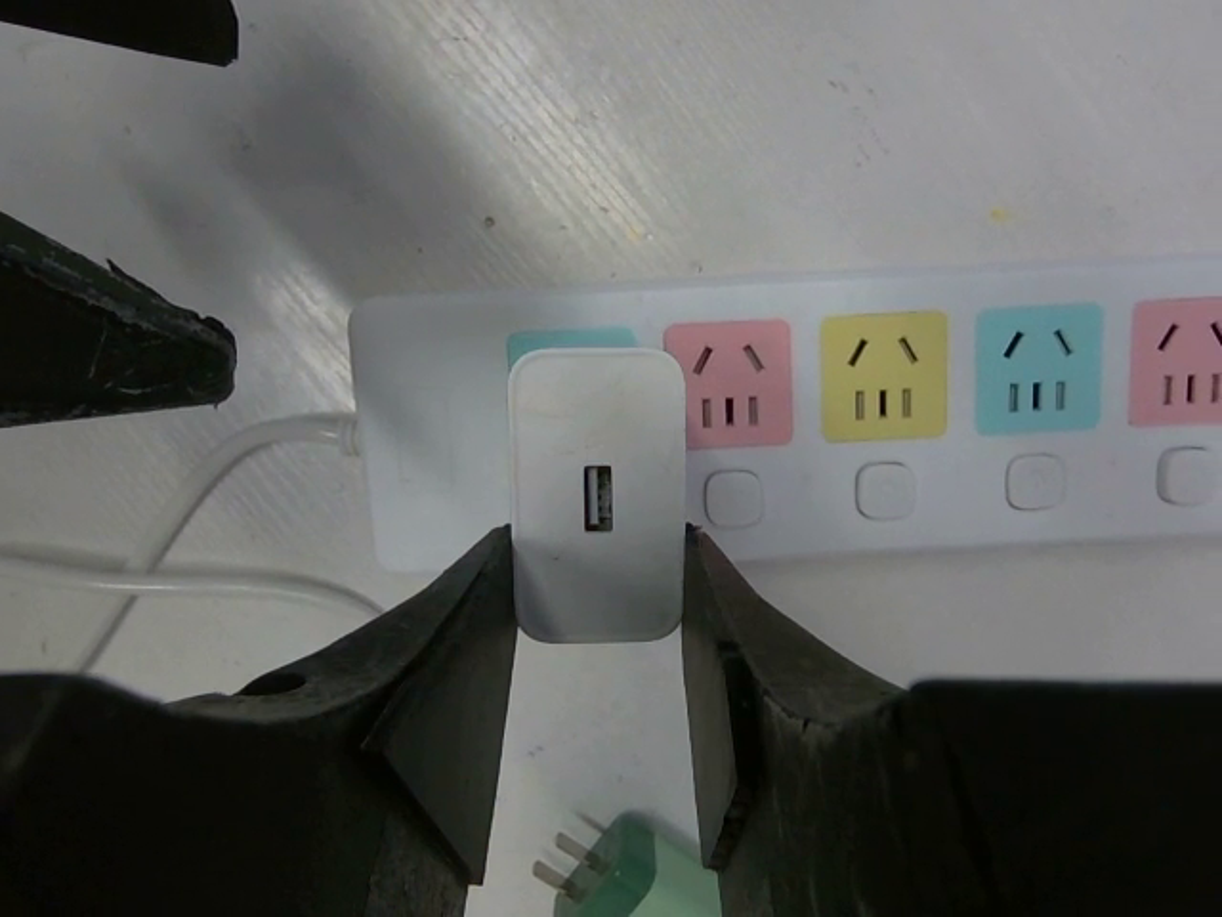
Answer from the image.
Question: Sorting items by how far they are from the camera, farthest first, does the power strip come after the white charger plug?
Answer: no

Question: In a mirrored copy of this image, which would be further right, the power strip or the white charger plug?
Answer: the white charger plug

Question: Which side of the image, left or right, is farther from the power strip?
Answer: left

